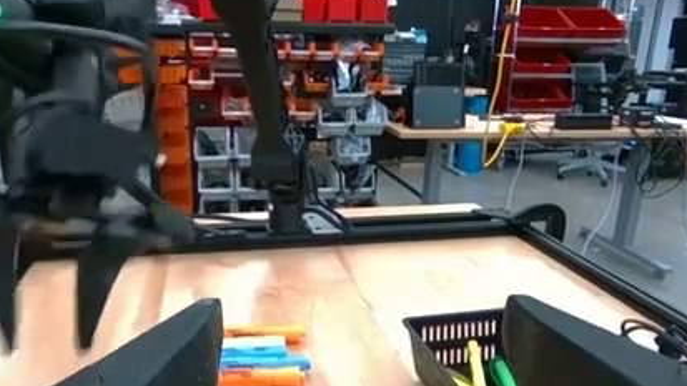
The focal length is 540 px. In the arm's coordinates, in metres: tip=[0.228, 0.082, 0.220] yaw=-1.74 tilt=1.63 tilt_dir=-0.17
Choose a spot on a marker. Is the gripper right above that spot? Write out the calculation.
Marker: pixel (240, 380)
Going straight down, the gripper lands: below the picture
Error right in the picture ≈ -0.077 m
Error up in the picture ≈ 0.304 m
Picture right, in the arm's axes = (cos(yaw), sin(yaw)) = (cos(-1.74), sin(-1.74)) = (-0.168, -0.986)
Picture up, in the arm's axes = (-sin(yaw), cos(yaw)) = (0.986, -0.168)
Move = error right × picture right + error up × picture up = -0.077 × (-0.168, -0.986) + 0.304 × (0.986, -0.168) = (0.313, 0.025) m
New position = tip + move = (0.228, 0.082) + (0.313, 0.025) = (0.541, 0.107) m
Distance to move = √(0.313² + 0.025²) = 0.314 m
Lined up (within 0.02 m)? 0.314 ≥ 0.02, so no
